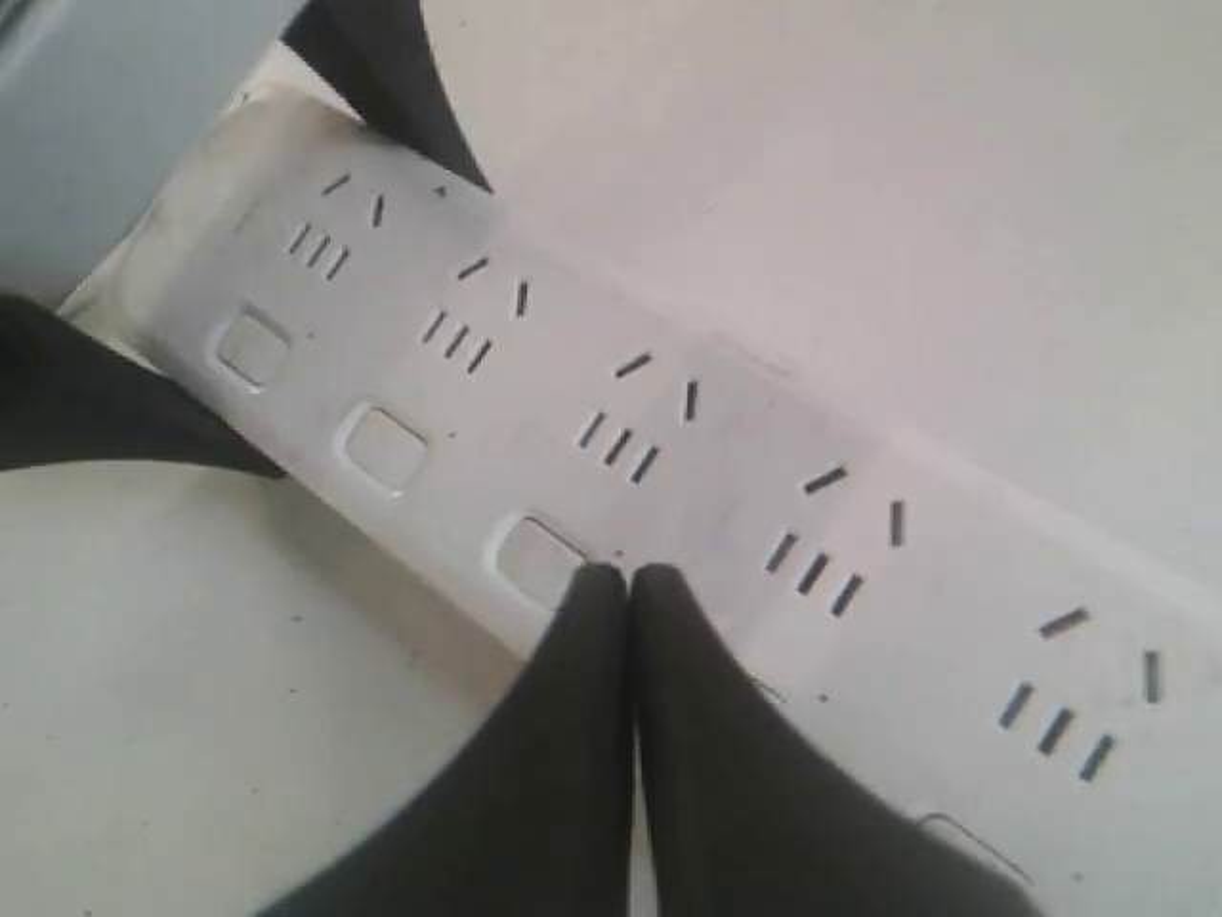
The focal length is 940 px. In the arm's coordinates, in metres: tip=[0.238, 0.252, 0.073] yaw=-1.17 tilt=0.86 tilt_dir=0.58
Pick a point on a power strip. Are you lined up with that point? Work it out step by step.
Power strip: at (1012, 679)
Spot straight below the gripper: (665, 748)
Gap right in the image: about 0.054 m
Gap up in the image: about 0.003 m
Image right, in the arm's axes = (cos(yaw), sin(yaw)) = (cos(-1.17), sin(-1.17)) = (0.390, -0.921)
Image up, in the arm's axes = (-sin(yaw), cos(yaw)) = (0.921, 0.390)
Move = gap right * image right + gap up * image up = 0.054 * (0.390, -0.921) + 0.003 * (0.921, 0.390) = (0.024, -0.049) m
Target = tip + move = (0.238, 0.252) + (0.024, -0.049) = (0.262, 0.203) m
Length of the move = sqrt(0.024^2 + (-0.049)^2) = 0.055 m
Lined up (within 0.02 m)? 0.055 >= 0.02, so no
